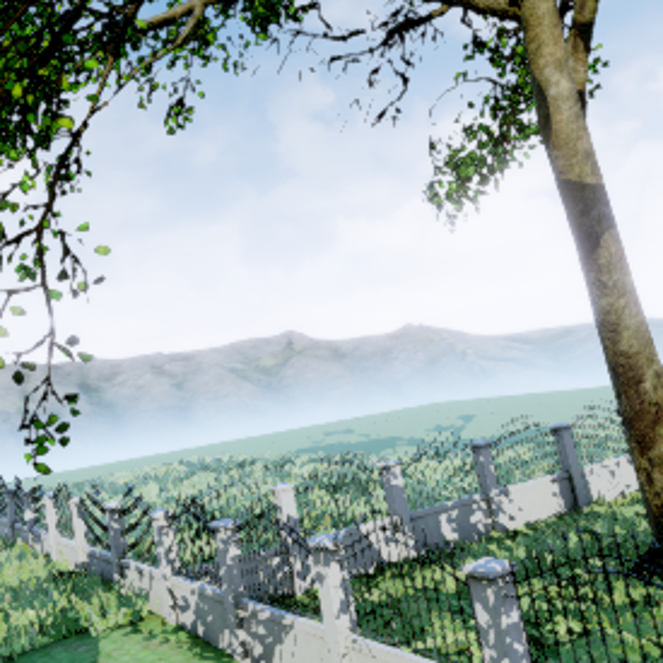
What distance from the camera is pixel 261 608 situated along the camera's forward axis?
533 inches

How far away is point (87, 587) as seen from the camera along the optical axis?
20068 mm

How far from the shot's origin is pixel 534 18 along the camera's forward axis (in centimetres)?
1725

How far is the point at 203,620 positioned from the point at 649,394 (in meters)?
9.96

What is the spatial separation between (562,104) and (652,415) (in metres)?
6.57

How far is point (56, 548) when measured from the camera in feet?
80.3

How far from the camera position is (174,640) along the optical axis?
15.7 m

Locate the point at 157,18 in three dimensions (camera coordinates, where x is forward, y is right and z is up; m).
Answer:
(21.15, -5.14, 9.14)

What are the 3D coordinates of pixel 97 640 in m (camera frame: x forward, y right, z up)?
(16.04, -5.03, -6.39)

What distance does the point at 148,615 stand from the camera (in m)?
17.5

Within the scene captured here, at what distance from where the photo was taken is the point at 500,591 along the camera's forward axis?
29.9ft

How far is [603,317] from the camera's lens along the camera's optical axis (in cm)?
1720

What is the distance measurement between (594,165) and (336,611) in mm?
10713

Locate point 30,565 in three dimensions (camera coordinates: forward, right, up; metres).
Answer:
(25.29, -10.36, -7.84)

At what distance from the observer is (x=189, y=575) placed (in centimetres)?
1715

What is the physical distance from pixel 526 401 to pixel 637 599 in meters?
66.3
